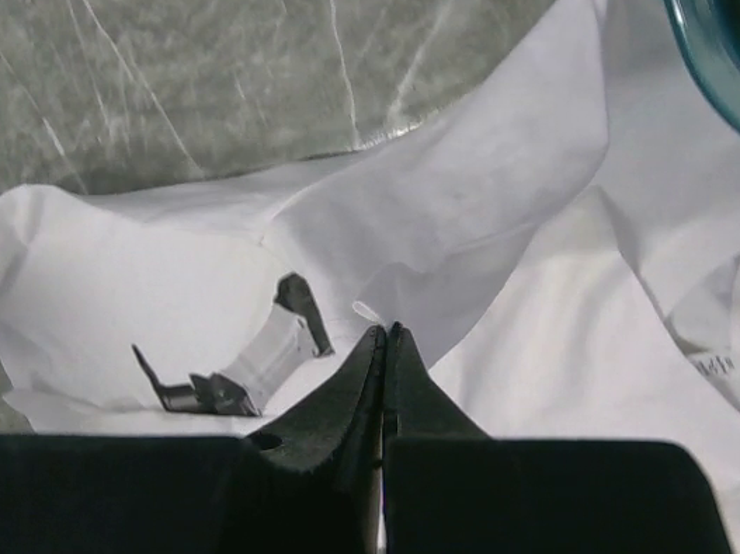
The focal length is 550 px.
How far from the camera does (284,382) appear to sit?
1.352 ft

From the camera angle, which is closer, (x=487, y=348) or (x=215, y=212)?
(x=487, y=348)

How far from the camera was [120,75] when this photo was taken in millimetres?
388

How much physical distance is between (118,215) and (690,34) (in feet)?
1.296

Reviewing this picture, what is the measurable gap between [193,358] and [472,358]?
23.0 centimetres

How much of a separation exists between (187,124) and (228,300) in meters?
0.126

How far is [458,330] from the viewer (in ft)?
0.730

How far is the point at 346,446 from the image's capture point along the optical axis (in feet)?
0.245

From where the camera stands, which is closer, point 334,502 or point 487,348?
point 334,502

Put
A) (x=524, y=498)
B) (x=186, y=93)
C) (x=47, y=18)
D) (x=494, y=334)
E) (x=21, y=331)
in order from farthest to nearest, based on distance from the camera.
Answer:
(x=21, y=331)
(x=47, y=18)
(x=186, y=93)
(x=494, y=334)
(x=524, y=498)

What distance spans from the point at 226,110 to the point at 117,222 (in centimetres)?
14.3

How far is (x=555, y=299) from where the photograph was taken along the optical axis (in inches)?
11.95

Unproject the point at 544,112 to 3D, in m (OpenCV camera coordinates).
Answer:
(0.074, -0.069, 0.227)

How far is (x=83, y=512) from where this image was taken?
1.28 inches

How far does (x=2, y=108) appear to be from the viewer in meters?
0.450

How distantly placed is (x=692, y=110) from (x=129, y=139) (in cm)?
35.9

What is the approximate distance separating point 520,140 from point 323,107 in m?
0.138

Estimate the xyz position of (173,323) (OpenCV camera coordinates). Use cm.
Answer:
(-15.3, 3.6, 44.3)

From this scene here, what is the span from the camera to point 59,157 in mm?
440

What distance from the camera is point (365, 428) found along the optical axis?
0.082m

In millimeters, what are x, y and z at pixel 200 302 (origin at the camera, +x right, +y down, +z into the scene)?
(-127, 19, 423)

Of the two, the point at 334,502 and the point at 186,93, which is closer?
the point at 334,502

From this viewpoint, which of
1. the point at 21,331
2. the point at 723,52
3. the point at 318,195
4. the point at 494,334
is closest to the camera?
the point at 723,52
